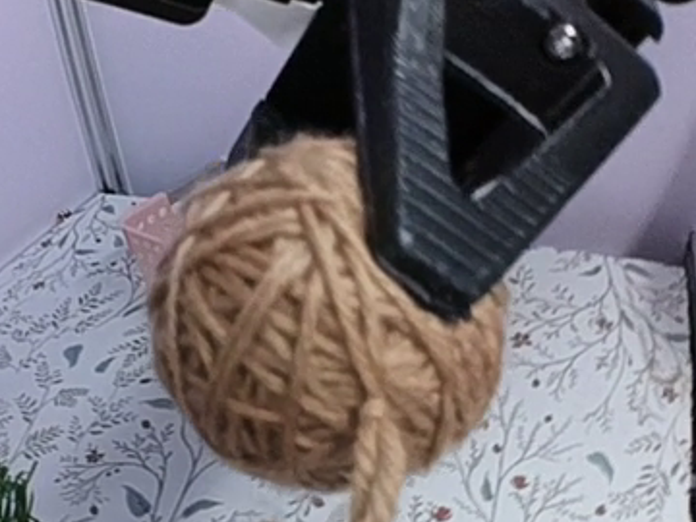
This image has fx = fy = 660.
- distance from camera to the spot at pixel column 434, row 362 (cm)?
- Approximately 8.3 cm.
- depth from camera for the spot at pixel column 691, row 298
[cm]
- Approximately 55.7 cm.
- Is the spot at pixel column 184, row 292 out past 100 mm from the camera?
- No
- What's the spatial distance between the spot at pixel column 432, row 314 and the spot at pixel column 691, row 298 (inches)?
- It's about 22.3 in.
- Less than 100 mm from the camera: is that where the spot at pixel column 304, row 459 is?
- Yes
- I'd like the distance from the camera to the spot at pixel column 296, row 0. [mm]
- Around 154 mm.
